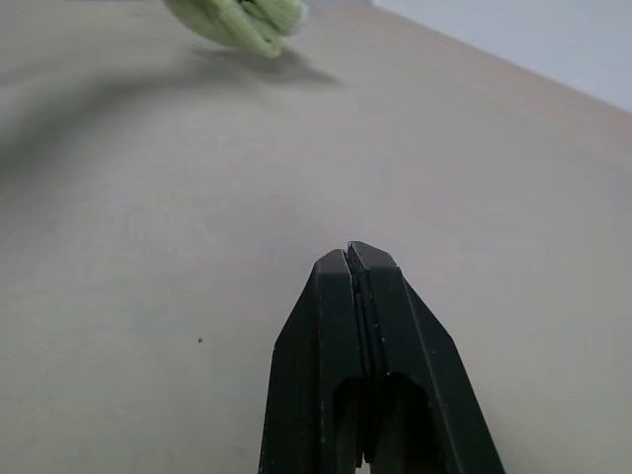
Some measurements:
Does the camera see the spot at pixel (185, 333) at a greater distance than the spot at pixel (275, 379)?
Yes.
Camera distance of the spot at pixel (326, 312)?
Seen from the camera, the spot at pixel (326, 312) lies at a depth of 67 millimeters.
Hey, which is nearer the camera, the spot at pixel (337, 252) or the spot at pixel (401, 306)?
Comparing the spot at pixel (337, 252) with the spot at pixel (401, 306), the nearer to the camera is the spot at pixel (401, 306).
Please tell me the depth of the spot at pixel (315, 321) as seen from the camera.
Looking through the camera, the spot at pixel (315, 321) is about 68 millimeters away.
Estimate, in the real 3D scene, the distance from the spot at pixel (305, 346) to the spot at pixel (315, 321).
distance from the spot at pixel (305, 346) to the spot at pixel (315, 321) is roughly 5 millimeters
